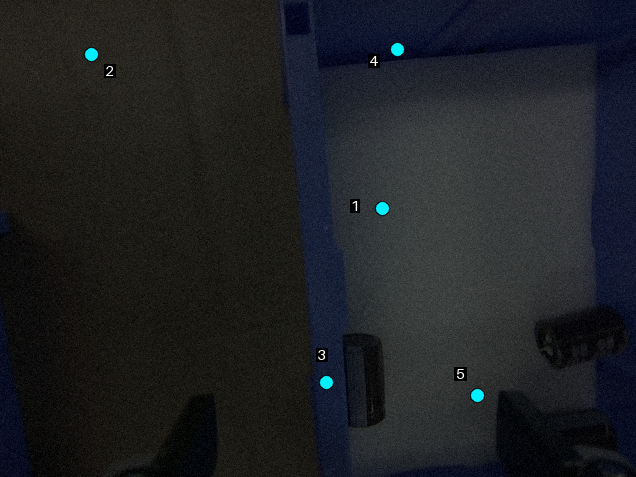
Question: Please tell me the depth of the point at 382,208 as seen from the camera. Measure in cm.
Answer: 28.6 centimetres

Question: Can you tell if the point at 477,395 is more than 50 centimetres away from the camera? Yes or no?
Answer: no

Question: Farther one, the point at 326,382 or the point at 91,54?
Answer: the point at 91,54

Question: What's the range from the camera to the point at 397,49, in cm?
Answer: 25.9 centimetres

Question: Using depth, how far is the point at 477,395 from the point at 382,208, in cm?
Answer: 14.2 centimetres

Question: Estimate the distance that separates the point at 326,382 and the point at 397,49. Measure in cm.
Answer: 18.6 centimetres

